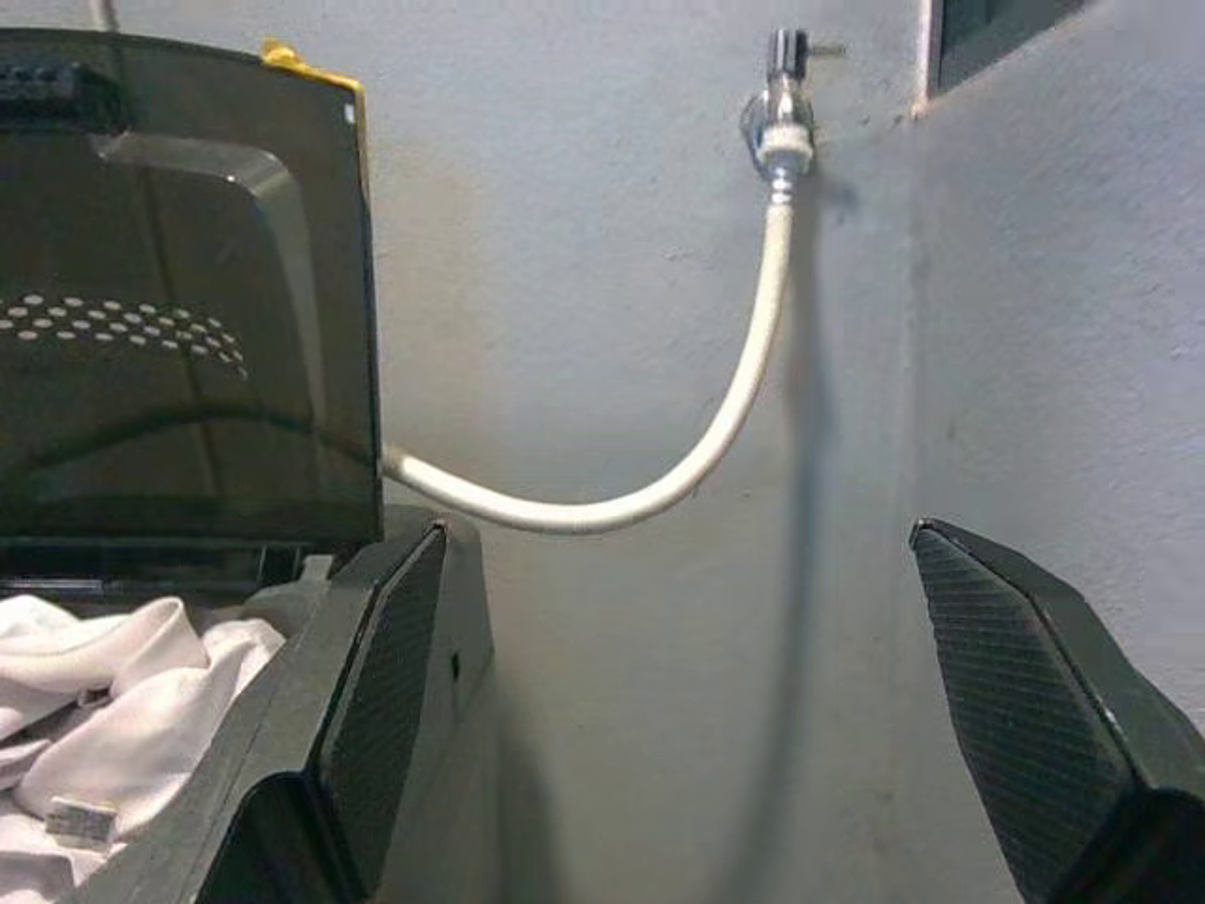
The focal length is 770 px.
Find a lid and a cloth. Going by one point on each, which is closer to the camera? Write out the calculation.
Lid: pixel (191, 356), depth ≈ 42.7 cm
Cloth: pixel (115, 701), depth ≈ 31.8 cm
Comparison: 31.8 < 42.7
Closer to the camera: cloth
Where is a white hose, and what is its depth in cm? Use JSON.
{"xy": [445, 488], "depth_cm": 44.3}
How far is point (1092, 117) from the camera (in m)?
0.357
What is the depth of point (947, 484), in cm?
52.4
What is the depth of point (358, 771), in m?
0.076
